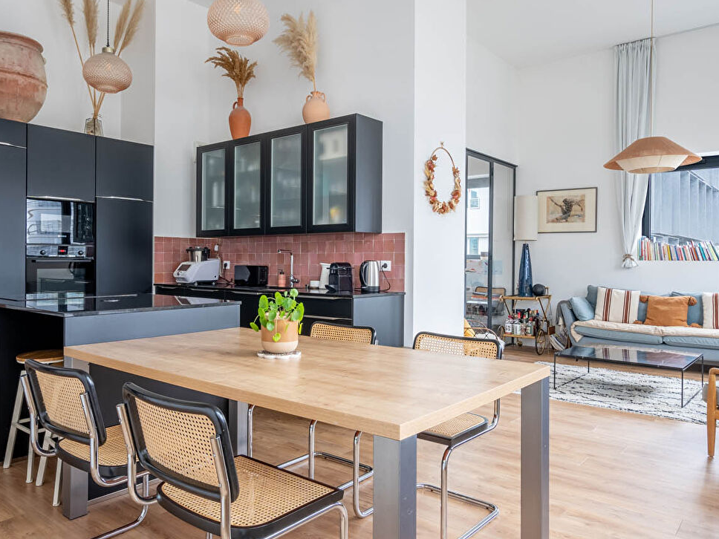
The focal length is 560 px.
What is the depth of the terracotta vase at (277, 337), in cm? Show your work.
Opposite edges: (260, 336), (299, 336)
True size: about 14.8 cm
Apparent size = 299 - 260 = 39 px
Distance = focal length * true size / apparent size = 560 * 14.8 / 39 = 212.5 cm
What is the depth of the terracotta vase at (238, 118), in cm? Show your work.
Opposite edges: (239, 96), (245, 137)
True size: about 38.4 cm
Apparent size = sqrt((245 - 239)^2 + (137 - 96)^2) = 41 px
Distance = focal length * true size / apparent size = 560 * 38.4 / 41 = 524.5 cm
